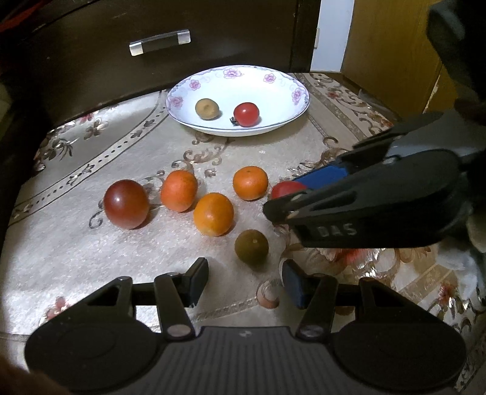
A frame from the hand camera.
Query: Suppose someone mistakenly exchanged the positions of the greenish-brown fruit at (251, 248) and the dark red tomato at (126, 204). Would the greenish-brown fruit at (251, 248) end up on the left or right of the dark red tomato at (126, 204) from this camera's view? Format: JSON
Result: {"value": "left"}
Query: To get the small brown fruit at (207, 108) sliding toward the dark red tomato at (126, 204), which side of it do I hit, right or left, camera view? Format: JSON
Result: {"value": "right"}
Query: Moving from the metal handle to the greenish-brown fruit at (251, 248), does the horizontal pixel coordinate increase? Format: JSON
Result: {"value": "yes"}
